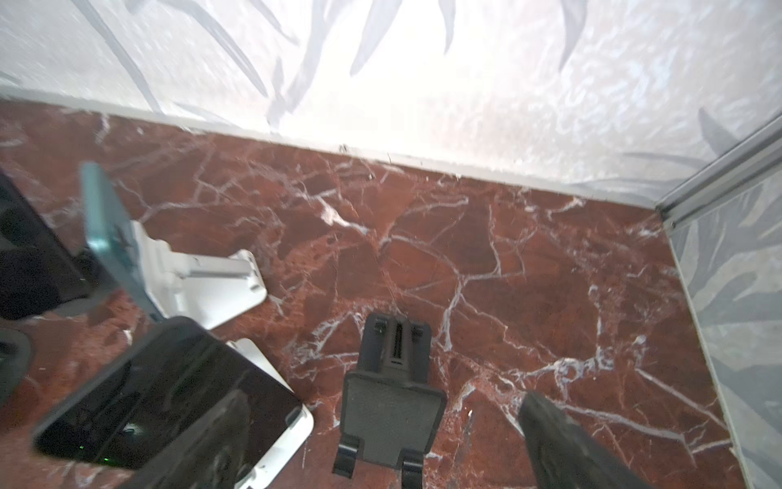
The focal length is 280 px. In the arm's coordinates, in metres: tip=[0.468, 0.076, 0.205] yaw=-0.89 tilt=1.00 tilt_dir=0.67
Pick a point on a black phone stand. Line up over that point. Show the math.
Black phone stand: pixel (392, 408)
Spot straight below the gripper: (381, 413)
Gap right in the picture ≈ 0.008 m
Gap up in the picture ≈ 0.003 m
Picture right, in the arm's axes = (cos(yaw), sin(yaw)) = (cos(-0.89), sin(-0.89)) = (0.629, -0.777)
Picture up, in the arm's axes = (-sin(yaw), cos(yaw)) = (0.777, 0.629)
Move = gap right × picture right + gap up × picture up = 0.008 × (0.629, -0.777) + 0.003 × (0.777, 0.629) = (0.007, -0.004) m
Target = tip + move = (0.468, 0.076) + (0.007, -0.004) = (0.475, 0.072) m
Distance to move = √(0.007² + (-0.004)²) = 0.008 m
Lined up to begin with (within 0.02 m)? 0.008 < 0.02, so yes
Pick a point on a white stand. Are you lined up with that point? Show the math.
White stand: pixel (207, 289)
Spot straight below the gripper: (381, 413)
Gap right in the picture ≈ -0.187 m
Gap up in the picture ≈ 0.109 m
Picture right, in the arm's axes = (cos(yaw), sin(yaw)) = (cos(-0.89), sin(-0.89)) = (0.629, -0.777)
Picture up, in the arm's axes = (-sin(yaw), cos(yaw)) = (0.777, 0.629)
Move = gap right × picture right + gap up × picture up = -0.187 × (0.629, -0.777) + 0.109 × (0.777, 0.629) = (-0.033, 0.214) m
Target = tip + move = (0.468, 0.076) + (-0.033, 0.214) = (0.435, 0.290) m
Distance to move = √((-0.033)² + 0.214²) = 0.217 m
Lined up (within 0.02 m)? 0.217 ≥ 0.02, so no
